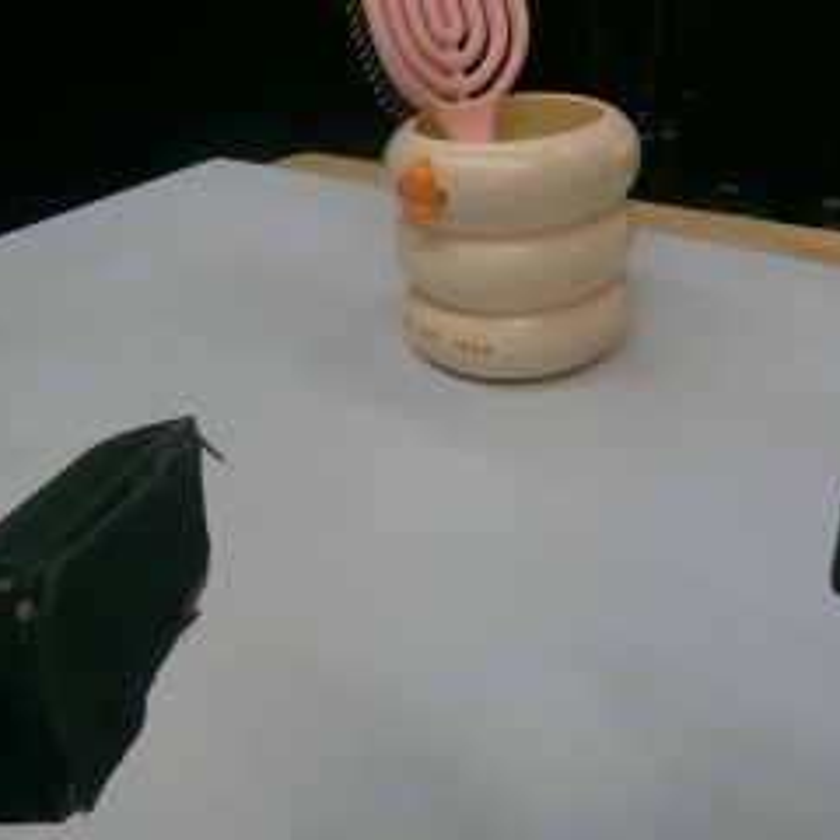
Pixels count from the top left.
> Grasp planning: width of the cream ribbed round container @ <512, 236>? Don't use digits.
Nine centimetres
> Camera distance of the cream ribbed round container @ <512, 236>? Don't use digits.
Twenty-nine centimetres
